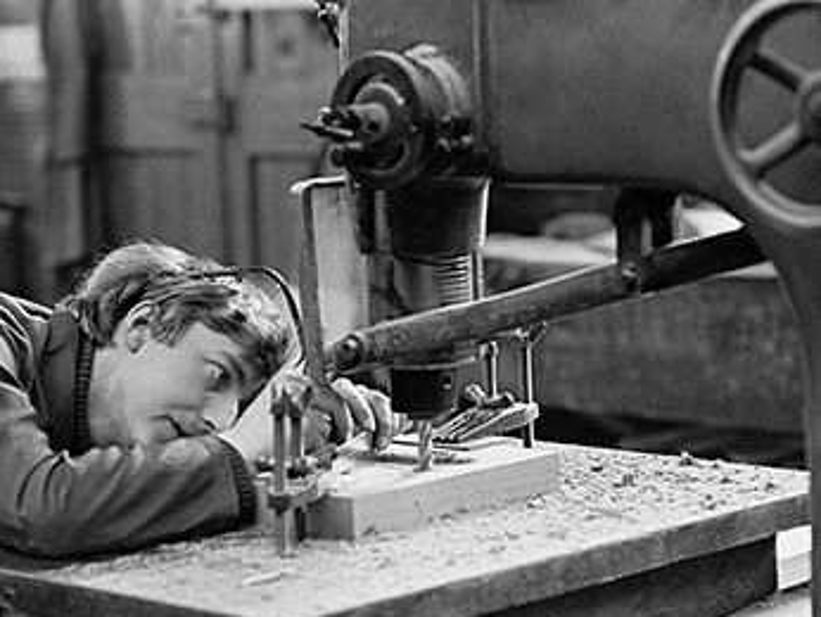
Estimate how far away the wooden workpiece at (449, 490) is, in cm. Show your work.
Edges: (305, 509), (561, 464)
Actual size ≈ 21.8 cm
Apparent size = √((561 − 305)² + (509 − 464)²) = 260 px
Focal length ≈ 2280 px
Distance from the camera = focal length × actual size / apparent size = 2280 × 21.8 / 260 = 191.2 cm
